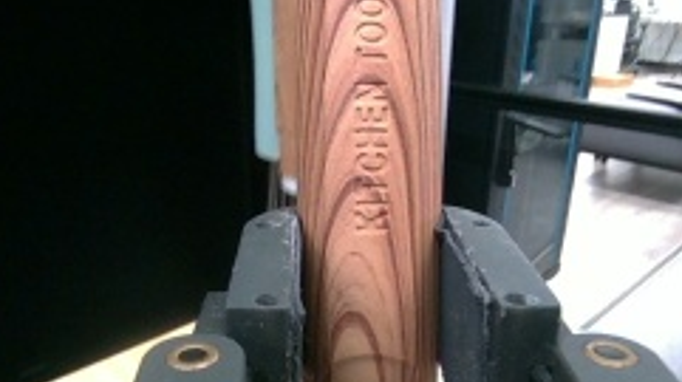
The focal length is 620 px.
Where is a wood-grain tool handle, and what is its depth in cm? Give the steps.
Pixel: (366, 66)
Opposite edges: (301, 188), (440, 188)
Span in pixels = 440 − 301 = 139 px
Actual span ≈ 2.2 cm
Distance from the camera = focal length × actual span ÷ span in pixels = 620 × 2.2 ÷ 139 = 9.8 cm
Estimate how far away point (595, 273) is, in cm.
233.0
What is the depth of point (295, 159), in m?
0.102
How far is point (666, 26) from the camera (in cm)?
390.9
